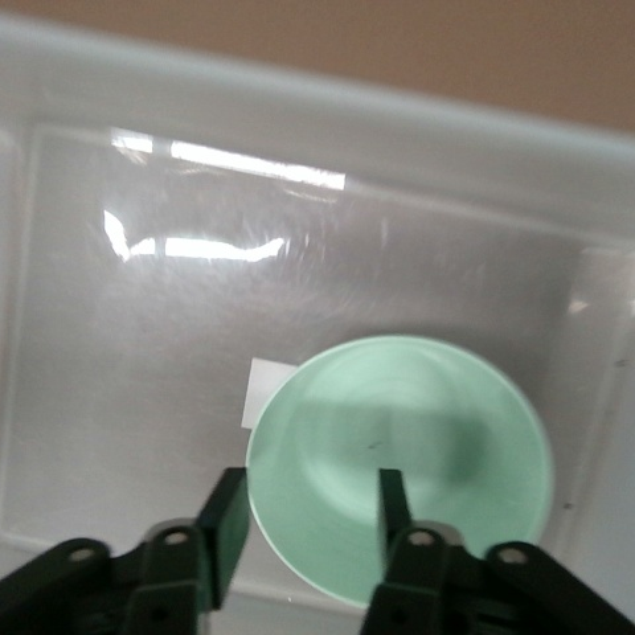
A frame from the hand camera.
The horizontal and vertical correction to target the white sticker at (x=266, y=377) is 0.027 metres to the left and 0.028 metres up.
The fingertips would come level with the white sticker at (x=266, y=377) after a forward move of 0.090 metres.
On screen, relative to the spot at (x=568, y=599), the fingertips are higher.
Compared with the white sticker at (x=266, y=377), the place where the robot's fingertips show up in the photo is lower.
